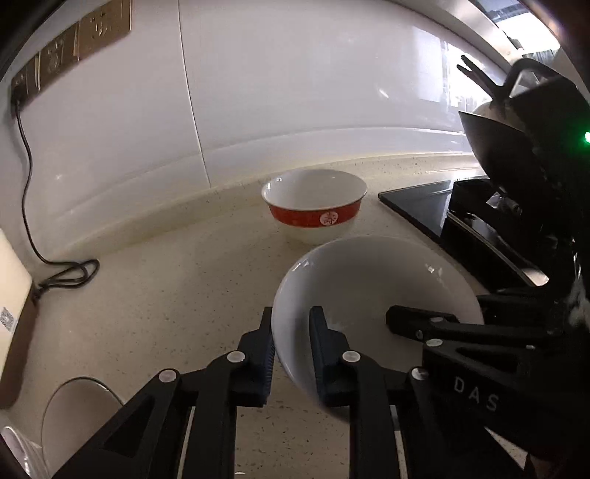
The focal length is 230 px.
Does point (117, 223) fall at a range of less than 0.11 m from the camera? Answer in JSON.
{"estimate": false}
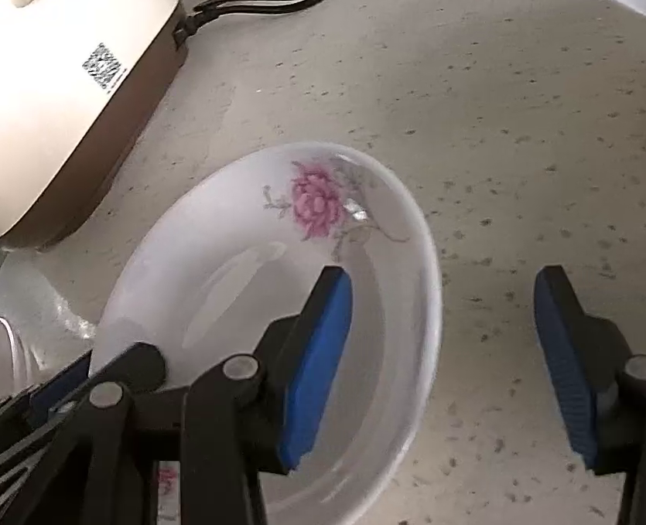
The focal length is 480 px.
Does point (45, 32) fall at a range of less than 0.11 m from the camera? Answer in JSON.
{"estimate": false}
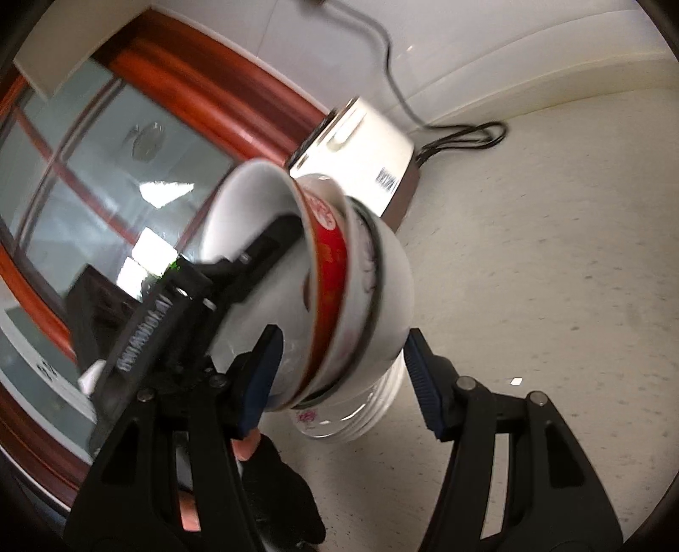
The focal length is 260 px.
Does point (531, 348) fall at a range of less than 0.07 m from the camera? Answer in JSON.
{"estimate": false}
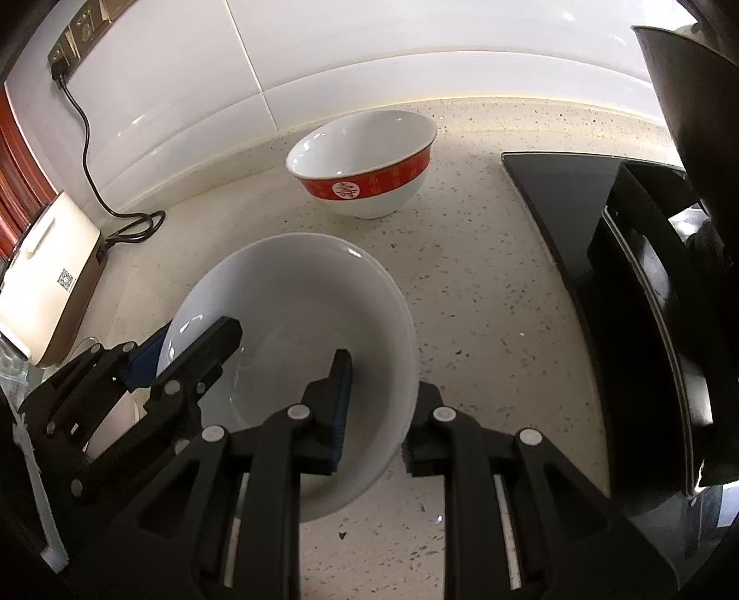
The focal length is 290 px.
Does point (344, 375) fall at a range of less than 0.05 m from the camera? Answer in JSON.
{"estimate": false}
